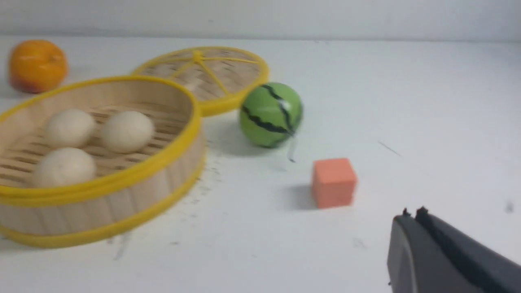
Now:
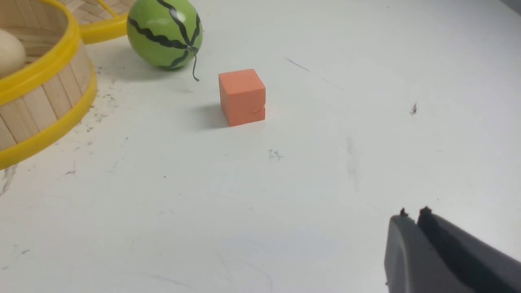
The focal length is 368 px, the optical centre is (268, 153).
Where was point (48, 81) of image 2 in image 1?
[170, 162]
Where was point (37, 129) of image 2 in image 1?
[156, 201]
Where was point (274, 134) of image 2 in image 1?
[362, 225]
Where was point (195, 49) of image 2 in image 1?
[294, 131]
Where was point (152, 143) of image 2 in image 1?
[248, 222]
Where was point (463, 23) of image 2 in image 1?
out of view
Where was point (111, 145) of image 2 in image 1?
[213, 219]
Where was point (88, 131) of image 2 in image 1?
[193, 203]
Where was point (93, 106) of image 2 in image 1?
[199, 178]
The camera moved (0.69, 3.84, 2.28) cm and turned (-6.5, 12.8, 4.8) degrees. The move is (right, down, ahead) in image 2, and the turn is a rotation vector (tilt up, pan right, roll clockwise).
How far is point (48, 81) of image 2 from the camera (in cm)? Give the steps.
In image 1: (170, 162)
Lens distortion: small
Corrected for the turn = (170, 162) rotated by (6.5, -12.8, -4.8) degrees = (74, 132)
Disparity in y = 132 - 81 = 51 px
Pixels from centre = 132 - 153 = -21 px
Depth = (focal length * move down - pixels from centre * move ahead) / disparity = (368 * 3.84 - (-21) * 2.28) / 51 = (1413.12 - (-47.88)) / 51 = 1461 / 51 = 28.6 cm
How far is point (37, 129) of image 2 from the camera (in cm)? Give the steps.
In image 1: (156, 201)
Lens distortion: small
Corrected for the turn = (156, 201) rotated by (6.5, -12.8, -4.8) degrees = (63, 175)
Disparity in y = 175 - 129 = 46 px
Pixels from centre = 175 - 153 = 22 px
Depth = (focal length * move down - pixels from centre * move ahead) / disparity = (368 * 3.84 - 22 * 2.28) / 46 = (1413.12 - 50.16) / 46 = 1362.96 / 46 = 29.6 cm
